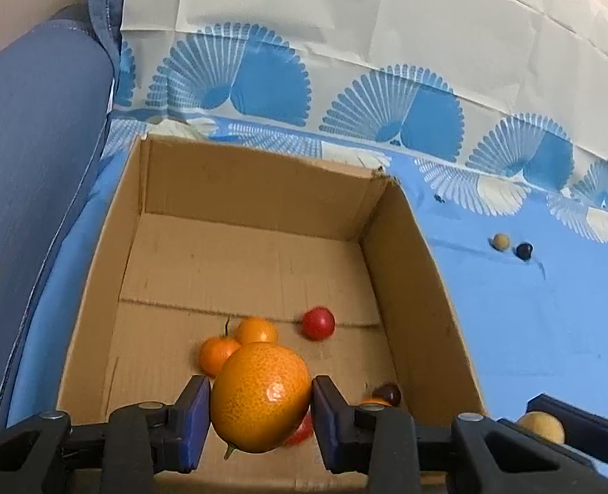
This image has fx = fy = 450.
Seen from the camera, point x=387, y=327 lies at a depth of 45.7 cm.
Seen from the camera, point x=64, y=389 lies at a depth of 22.0 cm.
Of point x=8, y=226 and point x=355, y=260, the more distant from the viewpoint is point x=355, y=260.
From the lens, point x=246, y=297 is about 44.5 cm away.
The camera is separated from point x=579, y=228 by 80.0 cm.
